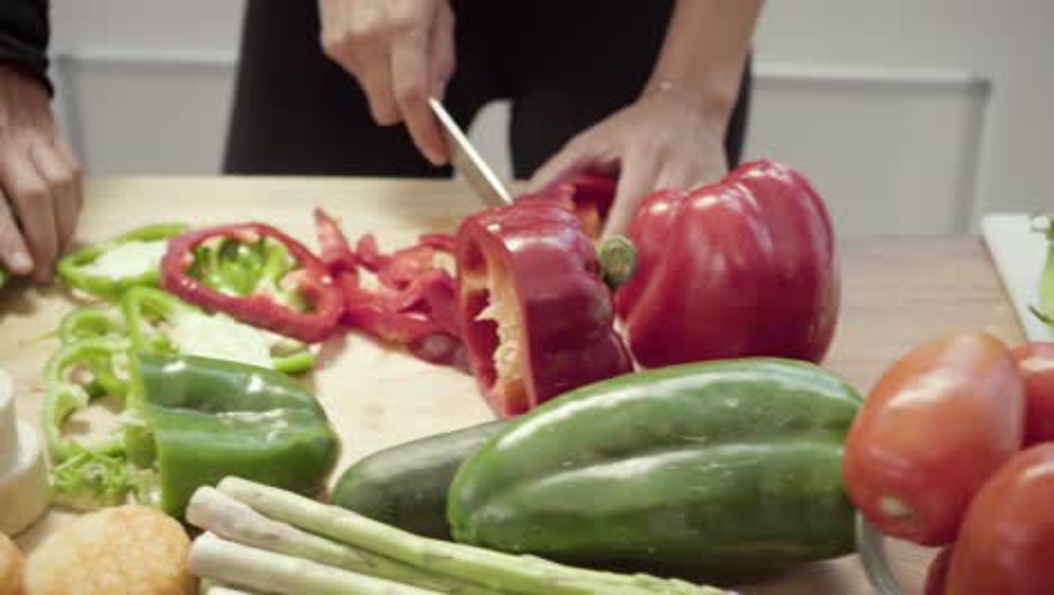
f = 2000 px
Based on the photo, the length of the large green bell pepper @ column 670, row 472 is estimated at 5.7 inches.
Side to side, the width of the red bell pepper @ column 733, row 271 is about 3.9 inches.
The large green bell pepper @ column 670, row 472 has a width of 2.9 inches.
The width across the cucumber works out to 1.6 inches.
